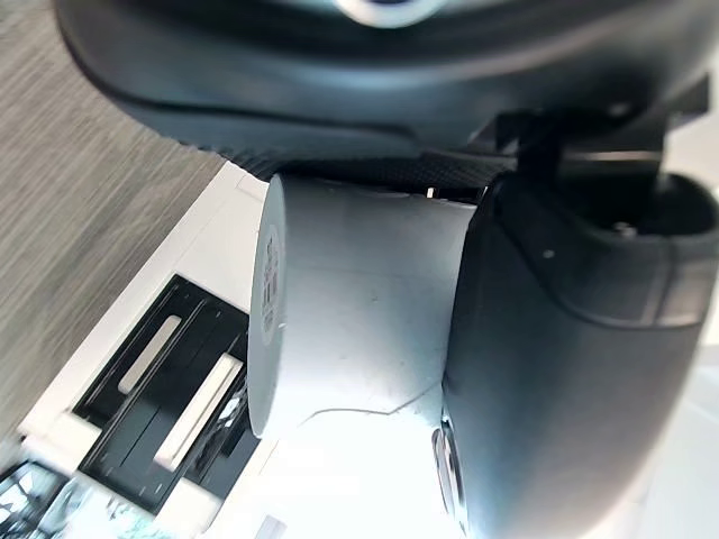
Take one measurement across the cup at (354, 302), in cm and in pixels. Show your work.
True size ≈ 5.3 cm
Edges: (338, 409), (372, 190)
Size in the image = √((372 − 338)² + (409 − 190)²) = 222 px
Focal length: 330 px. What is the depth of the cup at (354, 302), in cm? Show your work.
Distance = focal length × true size ÷ size in the image = 330 × 5.3 ÷ 222 = 7.9 cm
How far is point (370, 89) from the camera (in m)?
0.04
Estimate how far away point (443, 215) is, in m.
0.08
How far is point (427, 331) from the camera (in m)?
0.08
